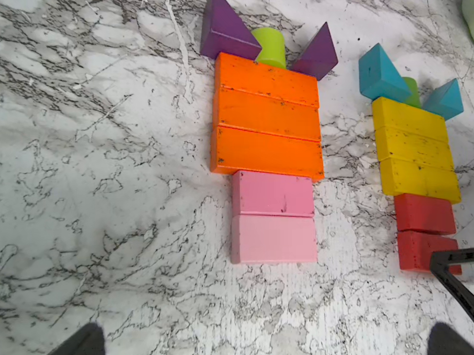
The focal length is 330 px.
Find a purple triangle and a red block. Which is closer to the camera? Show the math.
Purple triangle: pixel (225, 32), depth ~ 23.9 cm
Red block: pixel (423, 213), depth ~ 28.9 cm
Comparison: 23.9 < 28.9
Answer: purple triangle
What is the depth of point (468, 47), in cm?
44.7
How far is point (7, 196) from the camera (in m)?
0.177
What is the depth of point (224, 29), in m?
0.240
